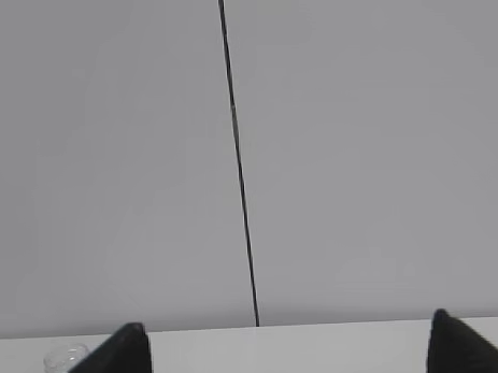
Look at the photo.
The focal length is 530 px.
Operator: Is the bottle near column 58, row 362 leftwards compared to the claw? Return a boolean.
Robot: true
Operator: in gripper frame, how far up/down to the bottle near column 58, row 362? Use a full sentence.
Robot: For the arm to point straight at the bottle near column 58, row 362, its up/down shift in the gripper's own frame is 170 millimetres down.
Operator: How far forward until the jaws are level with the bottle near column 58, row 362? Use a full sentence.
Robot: To be level with the bottle near column 58, row 362, the gripper must still advance 221 millimetres.
